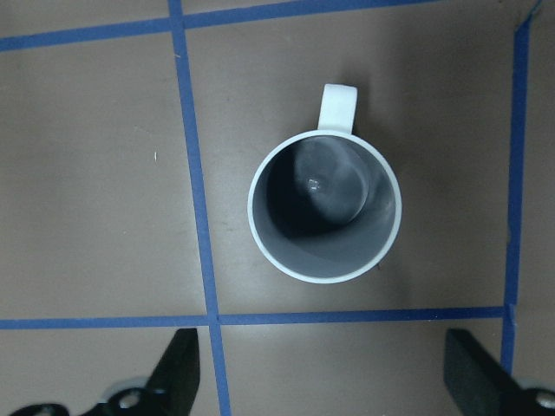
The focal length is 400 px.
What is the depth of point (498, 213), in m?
0.304
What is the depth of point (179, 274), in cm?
33.7
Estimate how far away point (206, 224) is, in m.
0.326
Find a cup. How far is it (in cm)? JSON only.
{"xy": [324, 204], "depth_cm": 31.0}
